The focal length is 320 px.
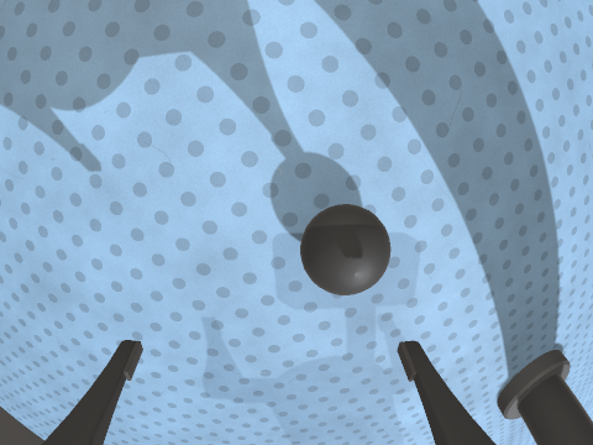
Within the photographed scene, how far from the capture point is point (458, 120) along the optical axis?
0.462 feet

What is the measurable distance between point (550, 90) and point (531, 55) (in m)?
0.025

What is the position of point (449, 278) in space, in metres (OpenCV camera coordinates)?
(0.093, 0.034, 0.179)

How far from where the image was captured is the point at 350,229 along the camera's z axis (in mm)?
123

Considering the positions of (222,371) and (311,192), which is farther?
(222,371)

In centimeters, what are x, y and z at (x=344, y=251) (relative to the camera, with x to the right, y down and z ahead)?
(1.8, 1.1, 12.1)

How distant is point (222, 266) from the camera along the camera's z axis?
0.161 metres

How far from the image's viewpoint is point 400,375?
0.698 ft

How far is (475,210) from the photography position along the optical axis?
6.38 inches

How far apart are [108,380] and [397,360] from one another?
0.187m

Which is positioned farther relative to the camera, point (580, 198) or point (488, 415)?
point (488, 415)

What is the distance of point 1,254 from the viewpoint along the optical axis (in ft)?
0.476

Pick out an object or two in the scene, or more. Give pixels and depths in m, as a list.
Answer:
- ball [345, 250]: 0.121 m

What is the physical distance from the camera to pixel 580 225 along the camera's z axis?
0.177m

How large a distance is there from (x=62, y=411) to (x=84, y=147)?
0.267 meters

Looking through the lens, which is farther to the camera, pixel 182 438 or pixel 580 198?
pixel 182 438

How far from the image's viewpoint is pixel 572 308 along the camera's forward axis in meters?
0.216

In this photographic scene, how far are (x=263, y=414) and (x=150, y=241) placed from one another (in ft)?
0.536
